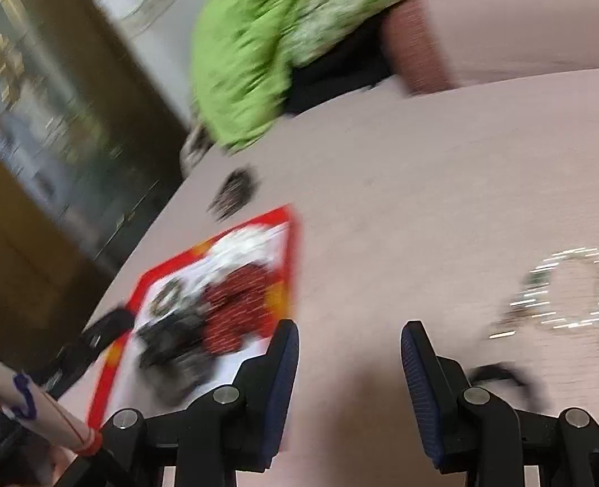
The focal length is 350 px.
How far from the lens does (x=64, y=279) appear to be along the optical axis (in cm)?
85.0

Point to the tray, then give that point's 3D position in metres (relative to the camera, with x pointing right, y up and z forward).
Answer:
(287, 254), at (-0.012, -0.011, 0.338)

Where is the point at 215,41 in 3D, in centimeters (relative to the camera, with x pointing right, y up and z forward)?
(-20.3, 44.7, 66.4)

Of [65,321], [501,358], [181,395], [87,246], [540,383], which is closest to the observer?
[540,383]

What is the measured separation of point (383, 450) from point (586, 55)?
578mm

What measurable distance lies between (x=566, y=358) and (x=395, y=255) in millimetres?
168

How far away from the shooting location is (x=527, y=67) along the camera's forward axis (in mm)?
395

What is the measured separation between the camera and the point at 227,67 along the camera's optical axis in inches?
24.85

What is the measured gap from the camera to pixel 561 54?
0.348 metres

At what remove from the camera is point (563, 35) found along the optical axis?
1.075ft

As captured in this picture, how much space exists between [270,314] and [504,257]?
0.188m

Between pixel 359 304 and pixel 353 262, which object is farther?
pixel 353 262

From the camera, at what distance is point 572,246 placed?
0.630ft

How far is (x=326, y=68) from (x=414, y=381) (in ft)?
2.115

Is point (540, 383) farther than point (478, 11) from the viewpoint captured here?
No

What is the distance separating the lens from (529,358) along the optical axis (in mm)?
165

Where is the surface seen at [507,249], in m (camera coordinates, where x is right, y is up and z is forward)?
(0.156, -0.005, 0.227)

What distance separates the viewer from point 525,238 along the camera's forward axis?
222 mm
